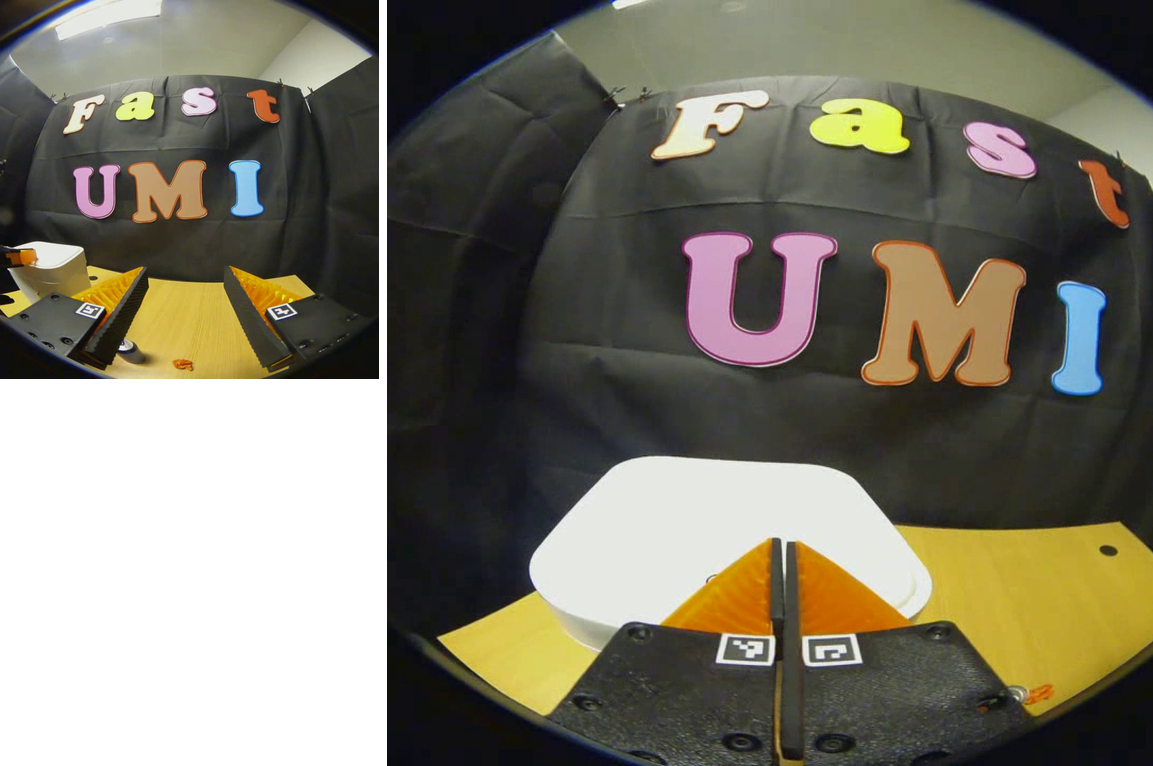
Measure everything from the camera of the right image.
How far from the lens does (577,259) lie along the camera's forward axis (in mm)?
672

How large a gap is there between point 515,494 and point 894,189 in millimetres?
1229

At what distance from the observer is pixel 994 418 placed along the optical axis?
1.830ft

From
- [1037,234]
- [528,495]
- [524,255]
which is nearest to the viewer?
[1037,234]

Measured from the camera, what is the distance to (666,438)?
27.88 inches

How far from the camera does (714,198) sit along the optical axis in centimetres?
60.7

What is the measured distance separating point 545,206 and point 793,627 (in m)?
0.980

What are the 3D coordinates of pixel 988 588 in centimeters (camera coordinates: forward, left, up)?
(34.5, -33.3, -36.4)

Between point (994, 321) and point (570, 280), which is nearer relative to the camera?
point (994, 321)

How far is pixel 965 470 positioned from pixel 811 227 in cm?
63.5

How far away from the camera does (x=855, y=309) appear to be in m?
0.587

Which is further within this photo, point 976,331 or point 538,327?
point 538,327

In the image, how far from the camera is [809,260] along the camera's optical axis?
1.922 feet

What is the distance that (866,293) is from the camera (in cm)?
57.9

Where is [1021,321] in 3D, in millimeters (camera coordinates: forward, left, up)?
(514, -488, 141)

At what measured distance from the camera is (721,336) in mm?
647

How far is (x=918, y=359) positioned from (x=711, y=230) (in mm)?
498

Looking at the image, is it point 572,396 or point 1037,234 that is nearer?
point 1037,234

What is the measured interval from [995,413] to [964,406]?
7.4cm

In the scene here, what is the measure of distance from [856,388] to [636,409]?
468mm

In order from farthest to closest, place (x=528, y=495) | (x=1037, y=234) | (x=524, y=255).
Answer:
(x=528, y=495)
(x=524, y=255)
(x=1037, y=234)

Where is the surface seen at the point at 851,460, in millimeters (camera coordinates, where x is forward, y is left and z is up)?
(638, -163, -175)

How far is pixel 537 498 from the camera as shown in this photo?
73.2 cm
